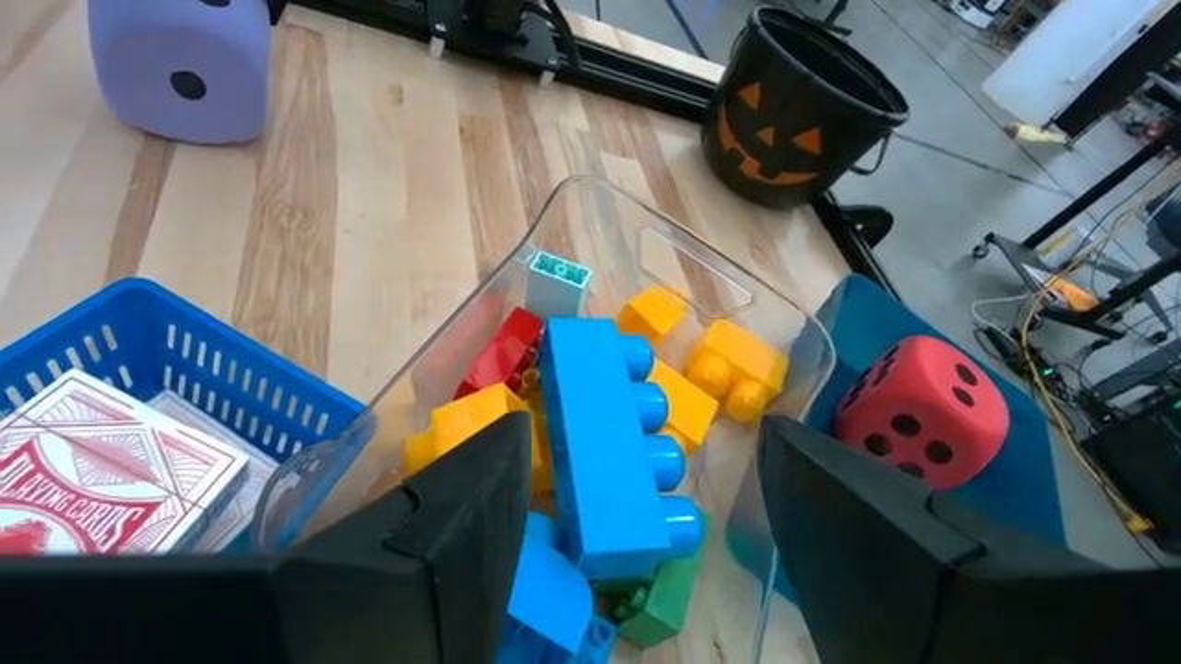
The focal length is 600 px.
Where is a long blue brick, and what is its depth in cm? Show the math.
Position in the image: (619, 443)
Edge pixels: (606, 319), (636, 581)
Size in the image = sqrt((636 - 606)**2 + (581 - 319)**2) = 264 px
Real size ~ 12.9 cm
Depth = focal length * real size / size in the image = 600 * 12.9 / 264 = 29.3 cm
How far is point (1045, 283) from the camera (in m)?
3.044
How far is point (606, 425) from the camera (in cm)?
27.7
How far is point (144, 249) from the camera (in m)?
0.306
